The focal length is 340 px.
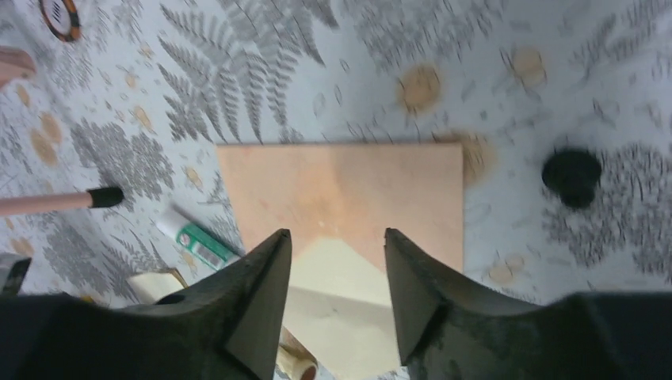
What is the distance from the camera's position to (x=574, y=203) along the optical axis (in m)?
0.143

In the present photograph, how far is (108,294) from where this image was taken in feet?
1.425

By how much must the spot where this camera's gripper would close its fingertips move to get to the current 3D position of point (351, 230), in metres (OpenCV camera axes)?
(0.008, 0.005, 0.066)

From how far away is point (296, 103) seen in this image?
0.193 m

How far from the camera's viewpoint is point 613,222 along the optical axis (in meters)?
0.148

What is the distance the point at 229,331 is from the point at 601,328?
6.6 cm

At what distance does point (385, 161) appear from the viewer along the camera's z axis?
0.605 feet

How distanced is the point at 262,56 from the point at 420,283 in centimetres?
15.6

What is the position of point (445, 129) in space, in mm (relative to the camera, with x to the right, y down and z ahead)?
(51, -31, 163)

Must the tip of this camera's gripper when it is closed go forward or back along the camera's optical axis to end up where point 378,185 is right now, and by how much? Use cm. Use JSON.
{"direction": "forward", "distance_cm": 4.4}

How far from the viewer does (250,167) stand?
9.06 inches

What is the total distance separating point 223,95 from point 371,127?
0.326 feet

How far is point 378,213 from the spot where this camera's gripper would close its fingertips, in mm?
57

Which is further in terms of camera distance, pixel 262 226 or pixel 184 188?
pixel 184 188

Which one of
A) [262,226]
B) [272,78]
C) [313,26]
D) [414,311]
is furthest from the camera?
[262,226]

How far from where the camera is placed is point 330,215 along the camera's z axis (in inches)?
8.53

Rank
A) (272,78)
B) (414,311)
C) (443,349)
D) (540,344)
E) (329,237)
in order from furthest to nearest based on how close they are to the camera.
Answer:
1. (329,237)
2. (272,78)
3. (414,311)
4. (443,349)
5. (540,344)

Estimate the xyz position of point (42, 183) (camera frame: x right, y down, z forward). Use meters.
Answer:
(-0.336, -0.012, 0.384)

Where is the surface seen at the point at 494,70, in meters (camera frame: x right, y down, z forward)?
(0.065, -0.052, 0.144)

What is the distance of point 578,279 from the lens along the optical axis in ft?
0.542

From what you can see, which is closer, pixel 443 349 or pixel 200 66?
pixel 443 349

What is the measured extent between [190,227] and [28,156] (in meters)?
0.246

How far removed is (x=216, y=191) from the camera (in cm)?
25.6

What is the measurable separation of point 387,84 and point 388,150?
34 mm

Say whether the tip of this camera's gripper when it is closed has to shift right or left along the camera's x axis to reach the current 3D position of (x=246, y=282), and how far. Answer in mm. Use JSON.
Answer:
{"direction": "left", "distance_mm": 23}

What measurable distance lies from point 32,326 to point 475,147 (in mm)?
162

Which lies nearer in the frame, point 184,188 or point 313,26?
point 313,26
